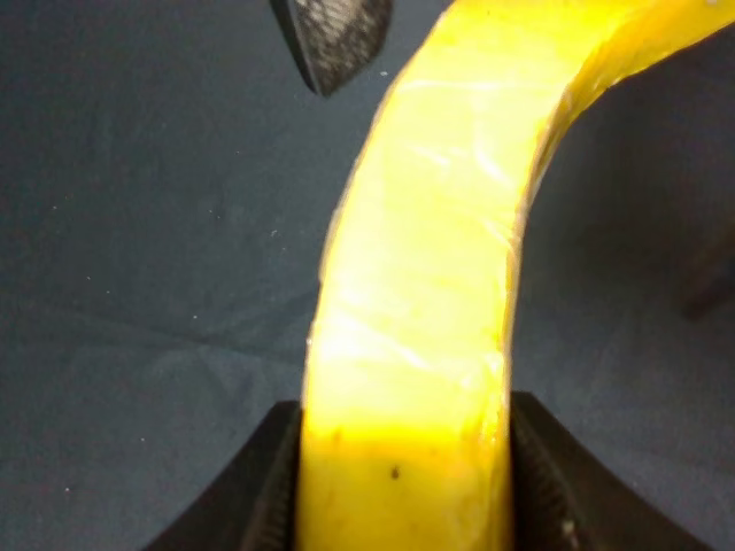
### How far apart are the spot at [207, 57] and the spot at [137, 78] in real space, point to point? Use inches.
Just about 1.6 in.

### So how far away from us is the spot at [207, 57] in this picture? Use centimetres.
Approximately 39.1 cm.

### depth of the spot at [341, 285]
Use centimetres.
About 9.6 cm.

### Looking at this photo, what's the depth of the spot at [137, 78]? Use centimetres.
It's roughly 39.3 cm from the lens.

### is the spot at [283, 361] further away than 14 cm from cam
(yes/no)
Yes.

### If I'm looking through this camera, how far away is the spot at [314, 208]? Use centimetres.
About 36.5 cm from the camera.

